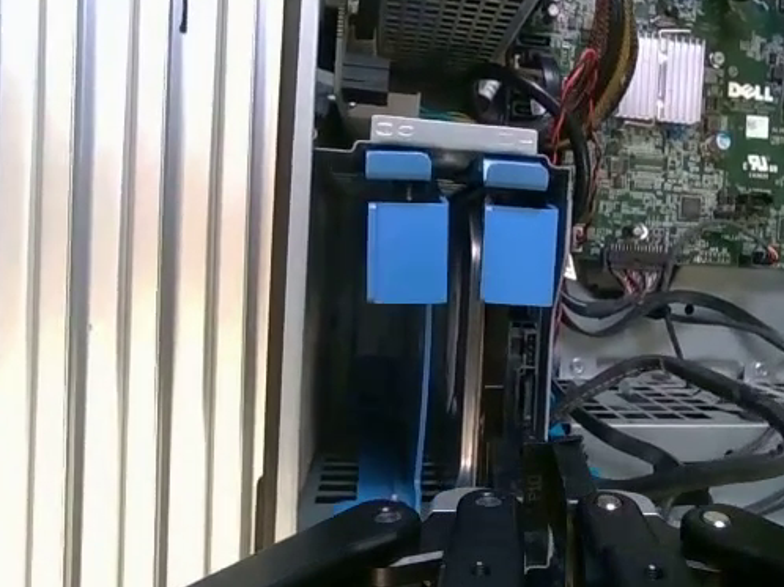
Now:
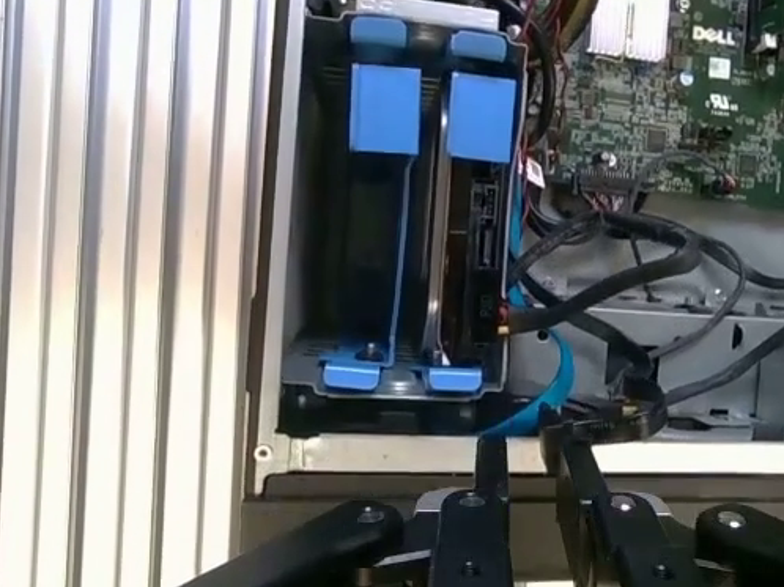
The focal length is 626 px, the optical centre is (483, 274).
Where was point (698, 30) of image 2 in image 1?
[733, 87]
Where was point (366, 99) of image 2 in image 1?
[384, 244]
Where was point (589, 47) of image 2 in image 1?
[618, 113]
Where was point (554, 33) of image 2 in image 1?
[586, 113]
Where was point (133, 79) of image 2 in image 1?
[119, 160]
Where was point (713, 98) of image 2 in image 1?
[751, 159]
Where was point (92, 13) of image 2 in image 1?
[73, 90]
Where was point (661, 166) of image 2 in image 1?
[697, 236]
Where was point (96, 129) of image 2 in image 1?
[81, 217]
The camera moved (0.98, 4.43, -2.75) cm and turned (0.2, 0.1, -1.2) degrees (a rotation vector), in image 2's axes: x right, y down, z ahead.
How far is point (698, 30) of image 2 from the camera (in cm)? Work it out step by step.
In image 1: (733, 87)
Lens distortion: small
With the camera's turn undone = (733, 87) rotated by (-0.2, -0.1, 1.2) degrees = (735, 95)
Disparity in y = 95 - 30 = 65 px
Pixels from centre = 95 - 274 = -179 px
Depth = (focal length * move down - pixels from centre * move ahead) / disparity = (626 * 4.43 - (-179) * (-2.75)) / 65 = (2773.18 - 492.25) / 65 = 2280.93 / 65 = 35.1 cm
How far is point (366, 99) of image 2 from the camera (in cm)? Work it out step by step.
In image 1: (384, 244)
Lens distortion: small
With the camera's turn undone = (384, 244) rotated by (-0.2, -0.1, 1.2) degrees = (384, 244)
Disparity in y = 244 - 99 = 145 px
Pixels from centre = 244 - 274 = -30 px
Depth = (focal length * move down - pixels from centre * move ahead) / disparity = (626 * 4.43 - (-30) * (-2.75)) / 145 = (2773.18 - 82.5) / 145 = 2690.68 / 145 = 18.6 cm
